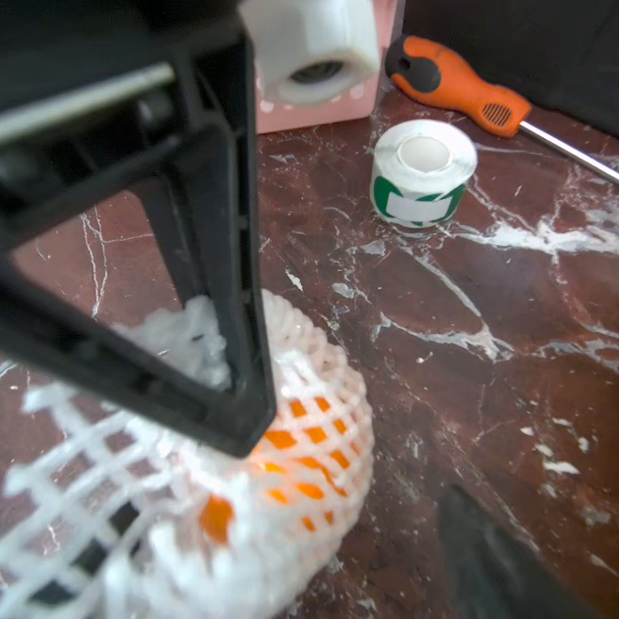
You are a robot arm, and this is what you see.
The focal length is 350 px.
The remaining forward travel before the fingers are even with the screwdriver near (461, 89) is 7.8 in.
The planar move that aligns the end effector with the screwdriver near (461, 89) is 4.3 in right and 4.1 in up.
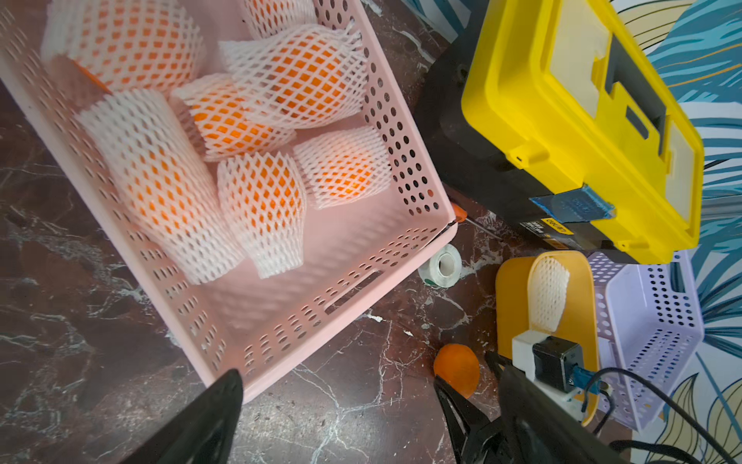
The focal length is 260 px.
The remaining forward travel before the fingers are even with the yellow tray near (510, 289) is 9.5 in.
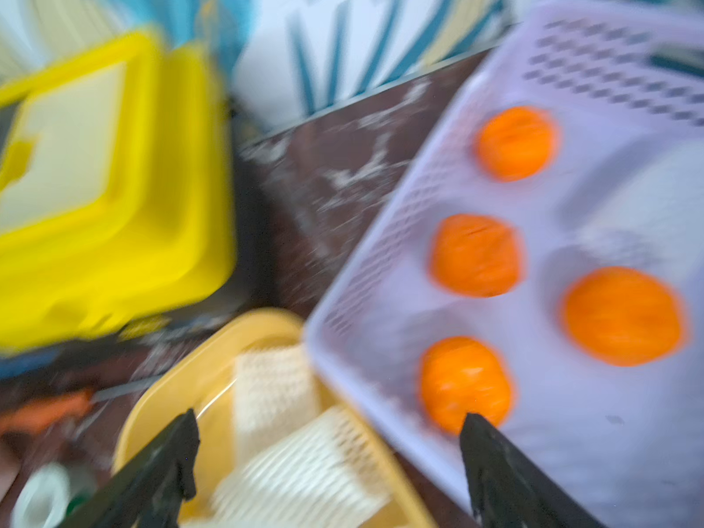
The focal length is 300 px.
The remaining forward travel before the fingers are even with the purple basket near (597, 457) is 2.5 in.
